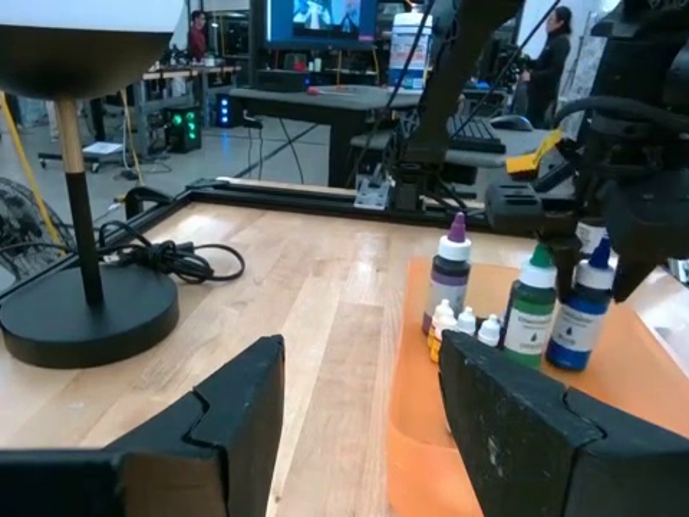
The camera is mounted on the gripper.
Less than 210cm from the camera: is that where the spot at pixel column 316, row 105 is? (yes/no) Yes.
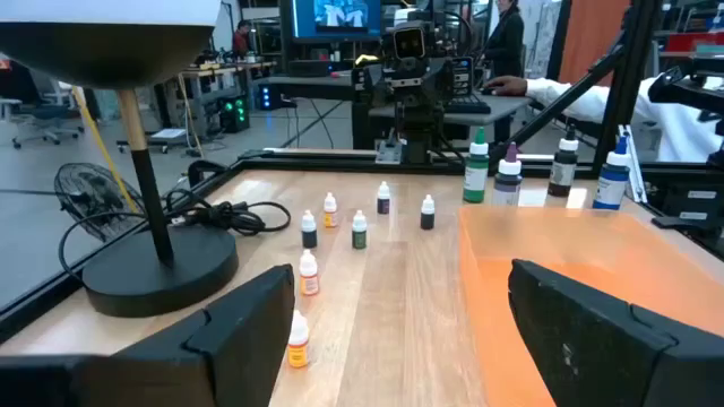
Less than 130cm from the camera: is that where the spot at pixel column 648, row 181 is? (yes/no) Yes.
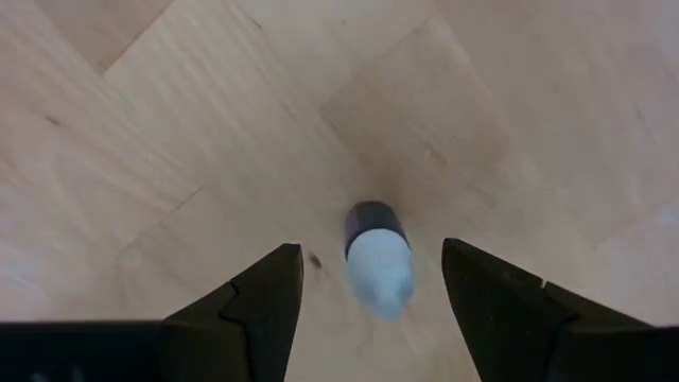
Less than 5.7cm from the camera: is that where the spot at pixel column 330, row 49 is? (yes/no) No.
